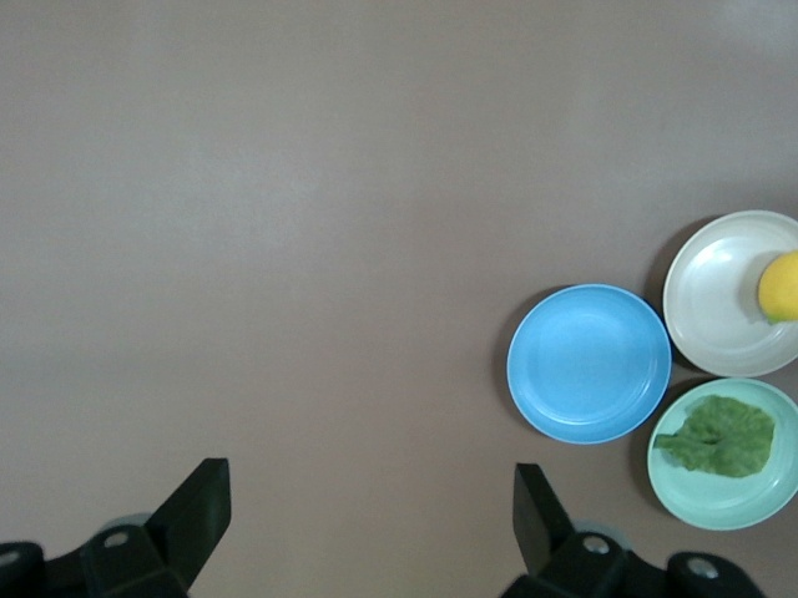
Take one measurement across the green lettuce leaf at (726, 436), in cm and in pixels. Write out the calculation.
Real size ≈ 10.6 cm
Opposite edges: (680, 428), (771, 444)
Size in the image = √((771 - 680)² + (444 - 428)²) = 92 px
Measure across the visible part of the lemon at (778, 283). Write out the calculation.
Real size ≈ 7.3 cm
Opposite edges: (778, 258), (778, 322)
Size in the image = 322 - 258 = 64 px
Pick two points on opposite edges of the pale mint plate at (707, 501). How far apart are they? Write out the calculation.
Real size ≈ 19.4 cm
Opposite edges: (722, 379), (722, 530)
Size in the image = 530 - 379 = 151 px
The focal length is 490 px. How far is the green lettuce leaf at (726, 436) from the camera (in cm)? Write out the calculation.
Depth = focal length × real size / size in the image = 490 × 10.6 / 92 = 56.5 cm
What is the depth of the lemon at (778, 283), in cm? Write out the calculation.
Depth = focal length × real size / size in the image = 490 × 7.3 / 64 = 55.9 cm
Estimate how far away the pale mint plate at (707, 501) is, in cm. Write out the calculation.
Depth = focal length × real size / size in the image = 490 × 19.4 / 151 = 63.0 cm
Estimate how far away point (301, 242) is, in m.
0.59
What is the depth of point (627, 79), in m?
0.56
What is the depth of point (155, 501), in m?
0.63
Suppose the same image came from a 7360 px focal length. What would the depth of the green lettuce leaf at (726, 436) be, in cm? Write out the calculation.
Depth = focal length × real size / size in the image = 7360 × 10.6 / 92 = 848.0 cm
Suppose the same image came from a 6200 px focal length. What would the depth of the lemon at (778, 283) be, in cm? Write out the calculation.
Depth = focal length × real size / size in the image = 6200 × 7.3 / 64 = 707.2 cm
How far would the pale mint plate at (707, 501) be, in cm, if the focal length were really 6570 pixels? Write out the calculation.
Depth = focal length × real size / size in the image = 6570 × 19.4 / 151 = 844.1 cm
